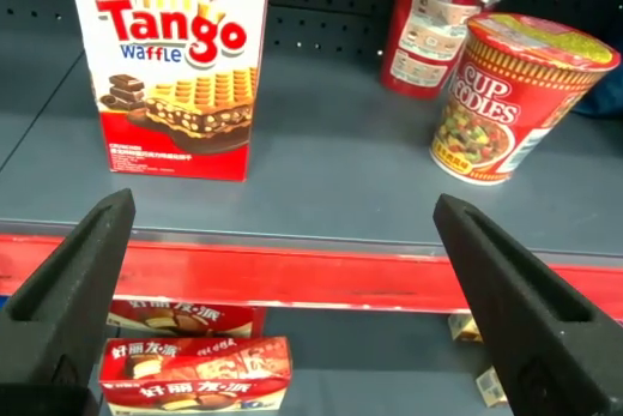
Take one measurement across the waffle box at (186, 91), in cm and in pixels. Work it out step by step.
Actual size ≈ 10.3 cm
Endpoints: (95, 91), (256, 91)
Size in the image = 256 - 95 = 161 px
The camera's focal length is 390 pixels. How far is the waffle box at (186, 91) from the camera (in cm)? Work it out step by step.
Distance = focal length × actual size / size in the image = 390 × 10.3 / 161 = 25.0 cm
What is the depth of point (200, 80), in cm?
24.7
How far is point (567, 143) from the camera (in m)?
0.405
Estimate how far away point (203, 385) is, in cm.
53.4
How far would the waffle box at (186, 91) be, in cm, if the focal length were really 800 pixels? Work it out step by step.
Distance = focal length × actual size / size in the image = 800 × 10.3 / 161 = 51.2 cm
